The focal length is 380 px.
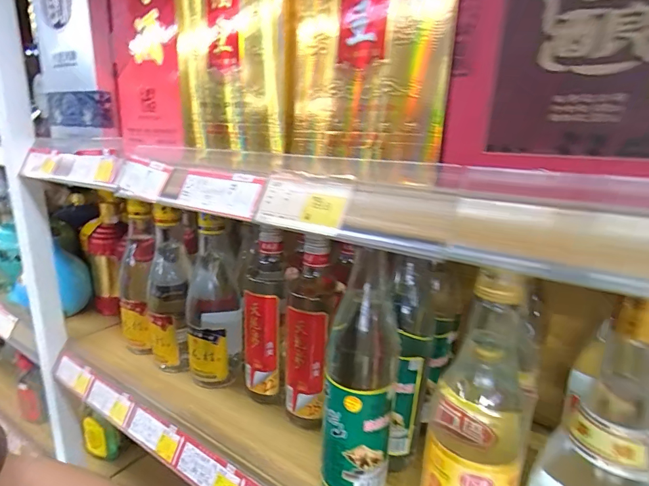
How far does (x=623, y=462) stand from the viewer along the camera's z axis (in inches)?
8.67

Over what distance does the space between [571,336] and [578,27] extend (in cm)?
35.0

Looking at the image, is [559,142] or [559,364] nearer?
[559,142]

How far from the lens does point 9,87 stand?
473 millimetres

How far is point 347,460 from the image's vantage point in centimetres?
32.9

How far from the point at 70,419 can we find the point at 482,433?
2.084 feet

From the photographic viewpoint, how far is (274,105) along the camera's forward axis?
0.334 m

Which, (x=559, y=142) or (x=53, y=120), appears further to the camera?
(x=53, y=120)

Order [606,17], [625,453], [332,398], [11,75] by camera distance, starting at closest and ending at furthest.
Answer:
[606,17] → [625,453] → [332,398] → [11,75]

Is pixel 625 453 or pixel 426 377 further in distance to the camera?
pixel 426 377

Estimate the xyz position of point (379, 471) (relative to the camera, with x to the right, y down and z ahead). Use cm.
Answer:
(4.8, 20.1, 33.7)

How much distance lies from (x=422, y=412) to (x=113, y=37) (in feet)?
1.736

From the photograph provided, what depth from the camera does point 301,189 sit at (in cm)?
26.9

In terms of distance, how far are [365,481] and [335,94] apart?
326 mm

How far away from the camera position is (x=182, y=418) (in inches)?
18.05

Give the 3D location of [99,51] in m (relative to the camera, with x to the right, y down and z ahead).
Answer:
(-0.241, -0.205, 0.411)

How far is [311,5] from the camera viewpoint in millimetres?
282

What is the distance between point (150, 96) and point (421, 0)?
0.280 meters

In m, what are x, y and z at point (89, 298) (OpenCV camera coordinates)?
(-0.428, 0.101, 0.698)

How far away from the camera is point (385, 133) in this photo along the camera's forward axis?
0.894 feet

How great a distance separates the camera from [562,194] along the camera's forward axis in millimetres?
197

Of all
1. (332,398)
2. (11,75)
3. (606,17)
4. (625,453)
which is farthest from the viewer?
(11,75)

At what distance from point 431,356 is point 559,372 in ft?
0.511
